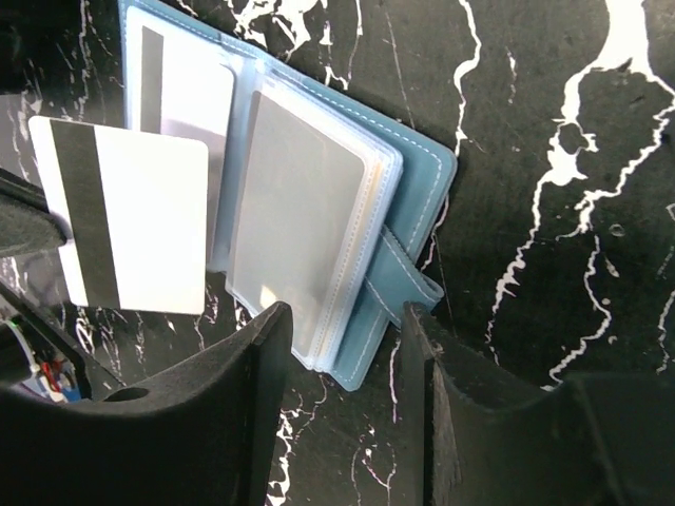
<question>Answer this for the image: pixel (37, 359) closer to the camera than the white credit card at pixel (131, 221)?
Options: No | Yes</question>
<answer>No</answer>
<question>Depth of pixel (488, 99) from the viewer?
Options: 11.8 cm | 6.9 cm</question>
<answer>11.8 cm</answer>
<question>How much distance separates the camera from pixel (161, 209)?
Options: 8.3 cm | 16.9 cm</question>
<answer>16.9 cm</answer>
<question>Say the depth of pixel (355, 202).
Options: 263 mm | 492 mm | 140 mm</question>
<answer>140 mm</answer>
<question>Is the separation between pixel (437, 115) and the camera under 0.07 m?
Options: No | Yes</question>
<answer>No</answer>
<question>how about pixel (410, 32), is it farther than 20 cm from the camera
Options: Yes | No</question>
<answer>No</answer>
